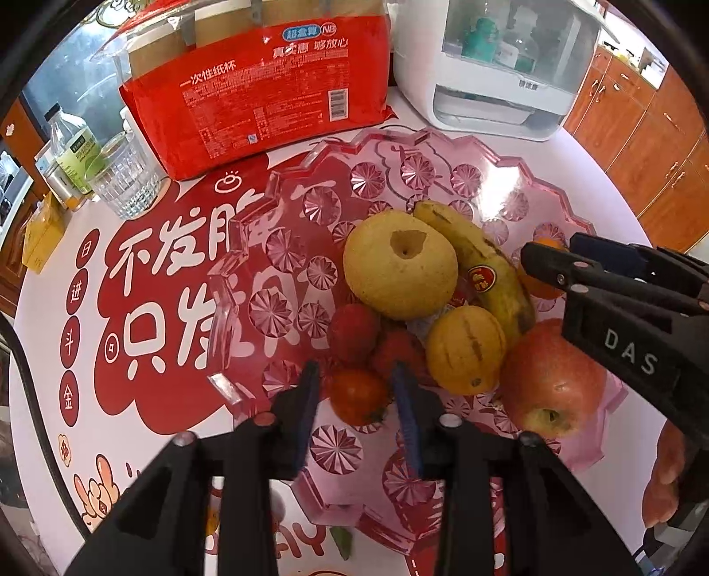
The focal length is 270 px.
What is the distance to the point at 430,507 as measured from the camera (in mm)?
141

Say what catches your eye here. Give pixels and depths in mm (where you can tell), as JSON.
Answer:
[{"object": "tomato", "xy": [358, 395]}, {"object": "small yellow fruit", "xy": [465, 350], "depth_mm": 131}, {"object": "bottle", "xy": [71, 146]}, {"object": "banana", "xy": [482, 266], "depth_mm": 164}, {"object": "pink glass fruit bowl", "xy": [451, 151]}, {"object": "yellow pear", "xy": [398, 266], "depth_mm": 142}]

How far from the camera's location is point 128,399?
16.5 cm

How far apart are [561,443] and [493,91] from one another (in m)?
0.358

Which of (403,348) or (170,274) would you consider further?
(170,274)

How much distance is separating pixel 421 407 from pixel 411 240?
99 millimetres

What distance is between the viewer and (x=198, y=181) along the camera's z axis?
0.259 m

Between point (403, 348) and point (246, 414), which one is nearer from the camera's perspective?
point (246, 414)

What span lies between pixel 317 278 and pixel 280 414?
0.364ft

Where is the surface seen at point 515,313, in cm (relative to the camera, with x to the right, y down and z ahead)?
(10.3, 0.8, 15.1)

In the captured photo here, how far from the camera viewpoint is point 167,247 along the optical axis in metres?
0.223

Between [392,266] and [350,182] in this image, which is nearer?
[392,266]

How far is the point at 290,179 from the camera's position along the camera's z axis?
0.162 meters

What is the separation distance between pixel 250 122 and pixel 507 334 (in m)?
0.295

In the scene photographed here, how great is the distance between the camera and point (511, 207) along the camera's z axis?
188 mm

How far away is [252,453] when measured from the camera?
0.200 ft

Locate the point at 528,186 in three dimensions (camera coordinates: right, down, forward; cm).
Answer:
(14.4, -9.3, 17.5)

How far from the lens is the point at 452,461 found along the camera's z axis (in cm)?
6.1
